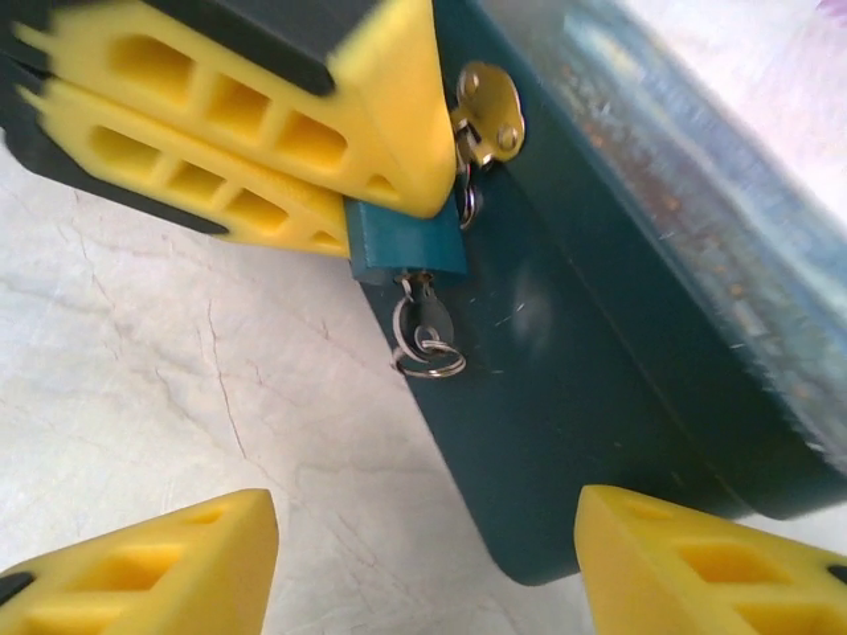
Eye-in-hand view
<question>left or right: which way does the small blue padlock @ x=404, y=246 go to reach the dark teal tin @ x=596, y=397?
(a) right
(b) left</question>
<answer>(a)</answer>
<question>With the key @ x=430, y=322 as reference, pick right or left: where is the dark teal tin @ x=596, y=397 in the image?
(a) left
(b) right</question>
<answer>(b)</answer>
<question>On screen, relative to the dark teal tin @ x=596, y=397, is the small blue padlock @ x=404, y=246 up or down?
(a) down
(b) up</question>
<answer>(b)</answer>
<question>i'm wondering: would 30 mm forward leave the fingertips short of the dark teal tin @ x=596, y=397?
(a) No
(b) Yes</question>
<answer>(a)</answer>
